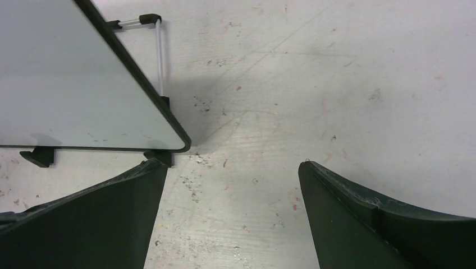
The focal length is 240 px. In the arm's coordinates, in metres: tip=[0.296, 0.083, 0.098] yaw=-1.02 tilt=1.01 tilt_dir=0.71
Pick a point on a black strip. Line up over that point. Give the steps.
Black strip: pixel (93, 16)
Where the gripper would land: (256, 164)
Offset right in the picture ≈ -0.056 m
Offset up in the picture ≈ 0.071 m
Picture right, in the arm's axes = (cos(yaw), sin(yaw)) = (cos(-1.02), sin(-1.02)) = (0.523, -0.852)
Picture up, in the arm's axes = (-sin(yaw), cos(yaw)) = (0.852, 0.523)
Move = offset right * picture right + offset up * picture up = -0.056 * (0.523, -0.852) + 0.071 * (0.852, 0.523) = (0.031, 0.085) m
Goal = tip + move = (0.296, 0.083) + (0.031, 0.085) = (0.327, 0.168) m
Length of the move = sqrt(0.031^2 + 0.085^2) = 0.090 m
Lined up to begin with (within 0.02 m)? 0.090 >= 0.02, so no
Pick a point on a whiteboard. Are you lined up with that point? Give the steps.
Whiteboard: pixel (81, 102)
Where the gripper would land: (256, 164)
Offset right in the picture ≈ -0.120 m
Offset up in the picture ≈ 0.047 m
Picture right, in the arm's axes = (cos(yaw), sin(yaw)) = (cos(-1.02), sin(-1.02)) = (0.523, -0.852)
Picture up, in the arm's axes = (-sin(yaw), cos(yaw)) = (0.852, 0.523)
Move = offset right * picture right + offset up * picture up = -0.120 * (0.523, -0.852) + 0.047 * (0.852, 0.523) = (-0.023, 0.127) m
Goal = tip + move = (0.296, 0.083) + (-0.023, 0.127) = (0.273, 0.210) m
Length of the move = sqrt((-0.023)^2 + 0.127^2) = 0.129 m
Lined up (within 0.02 m)? 0.129 >= 0.02, so no
